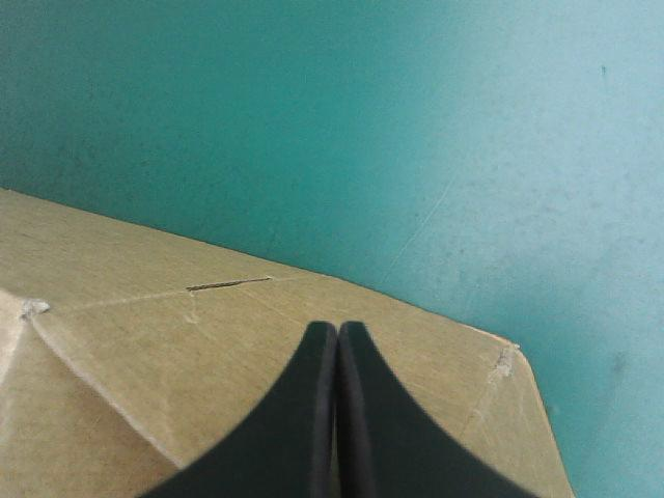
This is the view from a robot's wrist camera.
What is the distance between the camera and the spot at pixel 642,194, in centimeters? 24.4 centimeters
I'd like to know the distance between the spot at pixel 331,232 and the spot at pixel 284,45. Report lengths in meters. 0.125 meters
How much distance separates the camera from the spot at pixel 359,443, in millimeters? 73 millimeters
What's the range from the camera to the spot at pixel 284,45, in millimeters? 326 millimeters
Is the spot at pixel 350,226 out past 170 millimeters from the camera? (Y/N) Y
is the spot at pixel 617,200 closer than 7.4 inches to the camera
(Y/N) N
